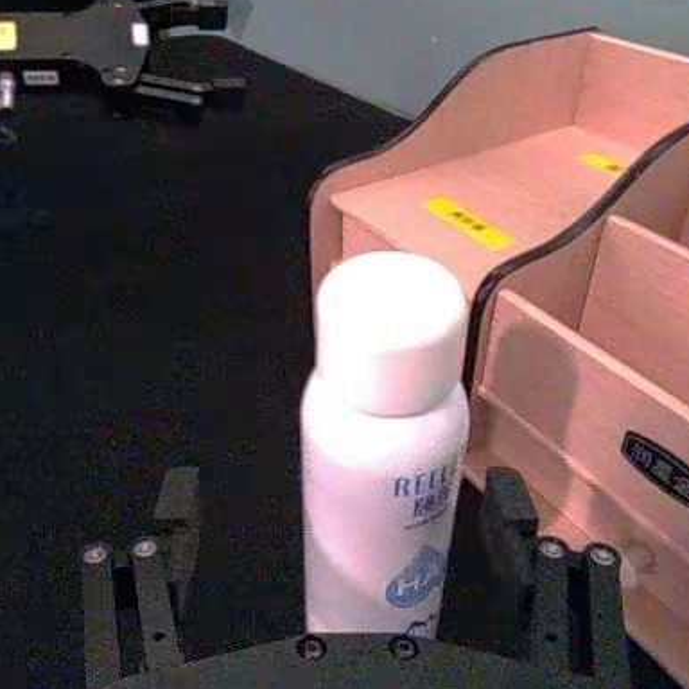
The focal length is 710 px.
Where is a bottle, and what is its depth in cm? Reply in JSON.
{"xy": [386, 444], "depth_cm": 16.7}
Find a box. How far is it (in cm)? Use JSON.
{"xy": [601, 320], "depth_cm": 29.4}
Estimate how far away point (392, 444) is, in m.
0.167
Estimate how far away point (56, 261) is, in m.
0.453
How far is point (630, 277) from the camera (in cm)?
27.5
